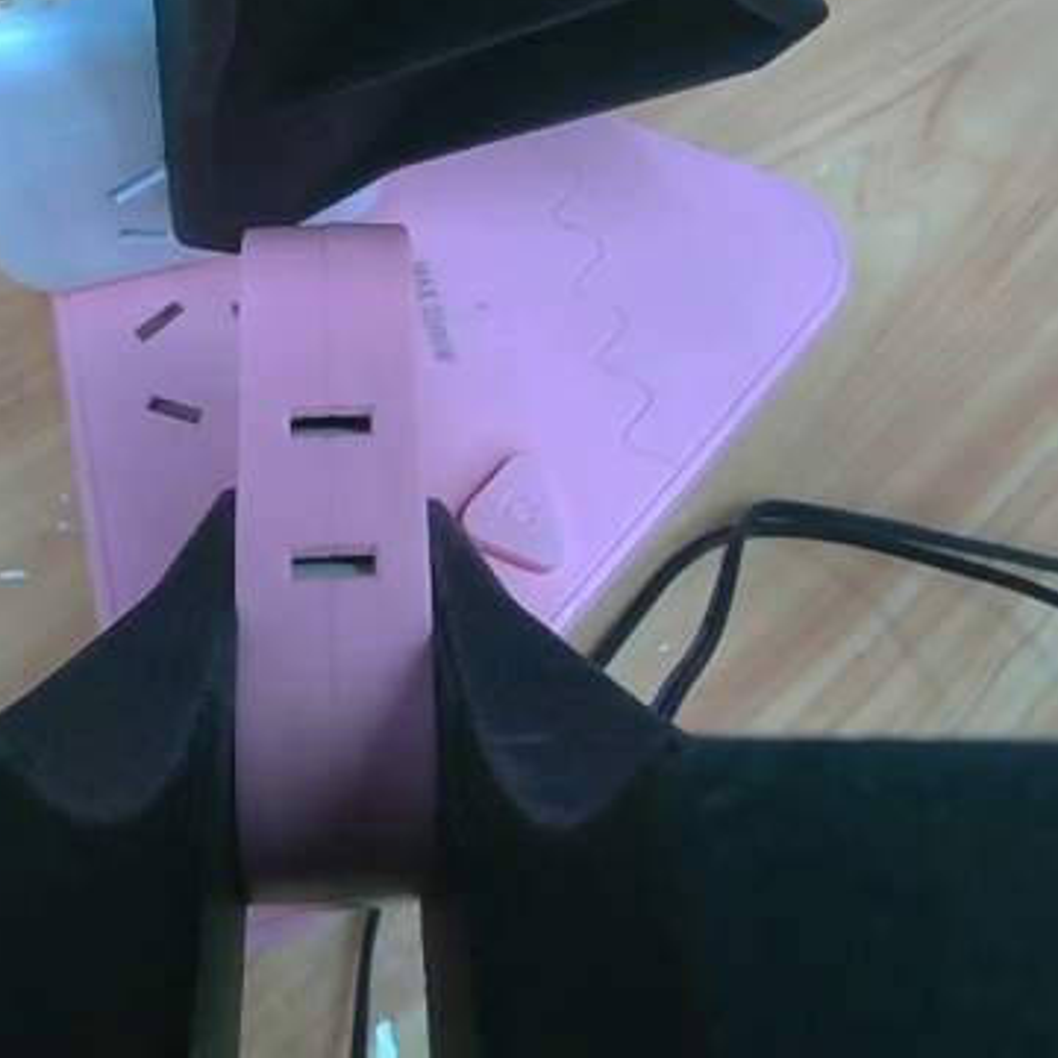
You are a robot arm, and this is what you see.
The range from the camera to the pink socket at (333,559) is 10.7 centimetres.
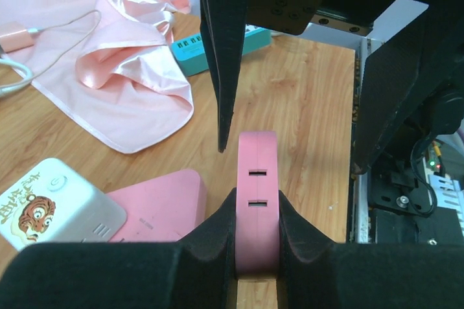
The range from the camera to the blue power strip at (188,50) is 42.1 centimetres.
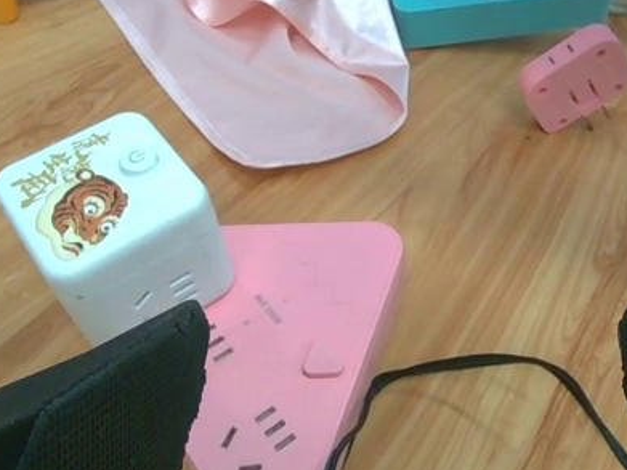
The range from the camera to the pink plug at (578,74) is 41.6 centimetres.
